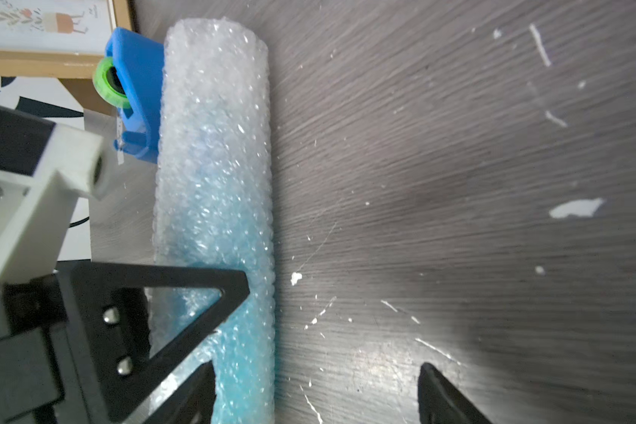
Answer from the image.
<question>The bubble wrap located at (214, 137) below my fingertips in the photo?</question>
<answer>No.</answer>
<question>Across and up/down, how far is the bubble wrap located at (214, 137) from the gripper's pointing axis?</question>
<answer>6.8 centimeters to the left, 6.5 centimeters up.</answer>
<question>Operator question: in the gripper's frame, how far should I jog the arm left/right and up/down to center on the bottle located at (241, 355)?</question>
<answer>5.0 centimeters to the left, 4.3 centimeters down.</answer>
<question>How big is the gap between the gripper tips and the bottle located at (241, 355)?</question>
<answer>Approximately 7.8 centimeters.</answer>
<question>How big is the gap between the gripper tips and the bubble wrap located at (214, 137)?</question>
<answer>Approximately 13.8 centimeters.</answer>
